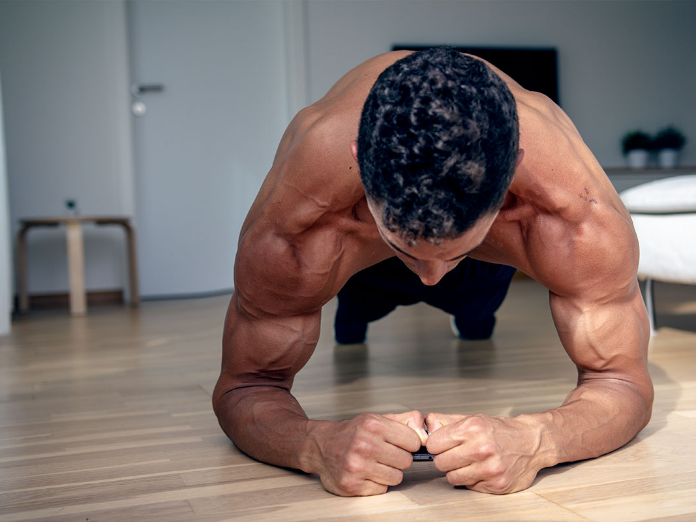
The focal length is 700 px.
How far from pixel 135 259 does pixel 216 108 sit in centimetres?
110

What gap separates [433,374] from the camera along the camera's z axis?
156 cm

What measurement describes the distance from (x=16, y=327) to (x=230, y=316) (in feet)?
7.37

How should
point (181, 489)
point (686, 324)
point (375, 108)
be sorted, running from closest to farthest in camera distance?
point (375, 108) → point (181, 489) → point (686, 324)

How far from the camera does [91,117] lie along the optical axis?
161 inches

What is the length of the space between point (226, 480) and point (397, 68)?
537 mm

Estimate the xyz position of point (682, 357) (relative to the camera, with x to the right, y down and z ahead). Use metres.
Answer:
(0.79, 0.23, 1.65)

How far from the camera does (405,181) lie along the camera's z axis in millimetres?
617

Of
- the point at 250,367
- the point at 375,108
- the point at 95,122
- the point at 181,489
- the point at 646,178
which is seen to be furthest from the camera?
the point at 646,178

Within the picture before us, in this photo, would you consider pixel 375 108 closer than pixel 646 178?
Yes

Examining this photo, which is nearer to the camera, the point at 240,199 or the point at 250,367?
the point at 250,367

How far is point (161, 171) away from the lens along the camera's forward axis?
428cm

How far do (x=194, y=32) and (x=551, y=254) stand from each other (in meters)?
3.79

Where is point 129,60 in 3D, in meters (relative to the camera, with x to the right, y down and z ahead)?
(-1.28, -1.18, 4.16)

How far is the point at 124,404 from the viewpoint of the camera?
1.39 metres

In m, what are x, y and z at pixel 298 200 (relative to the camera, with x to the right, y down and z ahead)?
(-0.07, -0.08, 0.93)

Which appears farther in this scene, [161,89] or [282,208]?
[161,89]

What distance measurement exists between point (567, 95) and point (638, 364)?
4466 mm

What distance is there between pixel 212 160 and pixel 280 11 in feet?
3.44

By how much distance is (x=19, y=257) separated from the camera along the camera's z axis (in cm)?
366

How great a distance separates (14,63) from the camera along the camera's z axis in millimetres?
3958

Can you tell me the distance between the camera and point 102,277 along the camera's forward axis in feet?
13.7

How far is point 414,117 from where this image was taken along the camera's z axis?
0.61m
